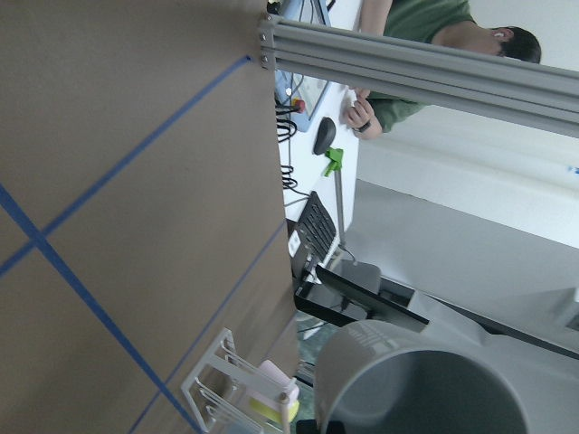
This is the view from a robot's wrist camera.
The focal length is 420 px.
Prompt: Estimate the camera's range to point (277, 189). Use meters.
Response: That's 0.838 m.

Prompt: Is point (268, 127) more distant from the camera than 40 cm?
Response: yes

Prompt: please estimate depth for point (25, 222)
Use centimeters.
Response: Depth: 36.1 cm.

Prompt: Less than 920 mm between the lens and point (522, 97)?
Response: yes

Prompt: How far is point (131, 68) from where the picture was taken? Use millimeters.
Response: 407 mm, roughly.

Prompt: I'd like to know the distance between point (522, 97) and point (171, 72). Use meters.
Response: Roughly 0.380 m in a straight line.

